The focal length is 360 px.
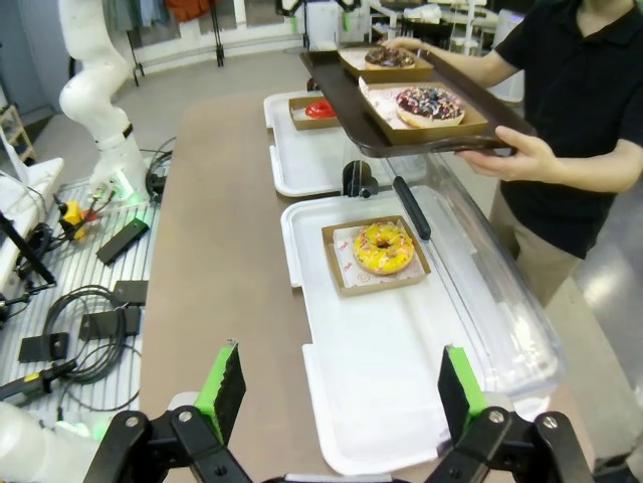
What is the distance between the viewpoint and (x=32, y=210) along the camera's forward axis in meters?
0.85

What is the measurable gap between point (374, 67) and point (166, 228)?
0.48m

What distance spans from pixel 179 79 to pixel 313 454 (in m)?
3.88

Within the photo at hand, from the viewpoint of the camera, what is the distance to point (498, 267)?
1.762 ft

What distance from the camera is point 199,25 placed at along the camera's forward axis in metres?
3.39

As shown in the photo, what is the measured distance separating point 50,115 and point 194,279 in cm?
440.6

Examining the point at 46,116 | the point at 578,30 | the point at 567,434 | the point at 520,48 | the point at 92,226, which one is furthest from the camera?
the point at 46,116

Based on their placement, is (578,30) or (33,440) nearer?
(33,440)

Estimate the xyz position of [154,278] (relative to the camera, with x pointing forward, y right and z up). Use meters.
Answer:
(0.579, -0.287, -0.048)

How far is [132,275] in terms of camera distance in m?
0.77

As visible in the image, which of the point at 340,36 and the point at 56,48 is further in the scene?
the point at 340,36

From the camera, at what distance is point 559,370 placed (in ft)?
0.96

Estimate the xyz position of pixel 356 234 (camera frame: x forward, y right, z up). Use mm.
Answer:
(598, 56, 25)

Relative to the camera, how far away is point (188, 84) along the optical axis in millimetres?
3241

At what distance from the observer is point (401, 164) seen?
29.66 inches

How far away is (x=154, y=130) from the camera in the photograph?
2.62 metres

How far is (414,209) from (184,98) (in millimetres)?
3242

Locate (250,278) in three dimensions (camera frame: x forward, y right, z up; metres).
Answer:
(0.572, -0.113, -0.044)

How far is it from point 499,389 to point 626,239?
83.57 inches

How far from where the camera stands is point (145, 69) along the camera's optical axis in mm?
3573

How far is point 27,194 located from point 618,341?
2489 millimetres

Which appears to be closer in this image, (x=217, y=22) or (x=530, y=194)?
(x=530, y=194)

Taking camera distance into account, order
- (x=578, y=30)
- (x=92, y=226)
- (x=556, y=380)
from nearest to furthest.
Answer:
(x=556, y=380), (x=578, y=30), (x=92, y=226)
